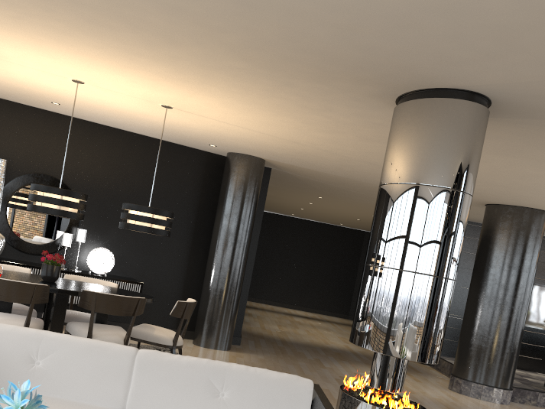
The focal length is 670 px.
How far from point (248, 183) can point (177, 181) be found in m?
1.06

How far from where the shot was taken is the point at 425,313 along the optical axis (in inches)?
176

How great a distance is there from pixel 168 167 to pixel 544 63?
21.5ft

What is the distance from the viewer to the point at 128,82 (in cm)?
644

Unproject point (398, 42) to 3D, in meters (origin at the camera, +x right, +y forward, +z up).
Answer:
(0.72, 3.98, 0.91)

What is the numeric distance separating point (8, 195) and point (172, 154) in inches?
88.6

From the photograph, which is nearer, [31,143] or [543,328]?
[31,143]

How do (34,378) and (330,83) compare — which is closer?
(34,378)

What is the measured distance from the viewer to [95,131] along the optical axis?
9253 millimetres

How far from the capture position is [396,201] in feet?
15.6

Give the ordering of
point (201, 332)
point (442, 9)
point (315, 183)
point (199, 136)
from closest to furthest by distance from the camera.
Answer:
point (442, 9)
point (199, 136)
point (201, 332)
point (315, 183)

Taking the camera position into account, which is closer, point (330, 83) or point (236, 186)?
point (330, 83)

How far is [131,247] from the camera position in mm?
9445

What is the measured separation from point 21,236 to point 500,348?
6.60 meters

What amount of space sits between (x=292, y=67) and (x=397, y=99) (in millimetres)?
840

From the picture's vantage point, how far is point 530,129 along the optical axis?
5.26 meters

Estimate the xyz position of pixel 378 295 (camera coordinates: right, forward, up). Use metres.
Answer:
(0.75, 4.69, -0.64)

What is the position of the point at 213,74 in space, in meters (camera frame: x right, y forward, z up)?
(-0.46, 5.51, 1.01)

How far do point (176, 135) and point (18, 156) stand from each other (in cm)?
202

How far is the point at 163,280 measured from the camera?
9.63 meters

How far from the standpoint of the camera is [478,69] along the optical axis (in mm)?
4159

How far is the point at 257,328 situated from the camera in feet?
42.8

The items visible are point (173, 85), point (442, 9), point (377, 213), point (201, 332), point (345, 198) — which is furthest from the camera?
point (345, 198)
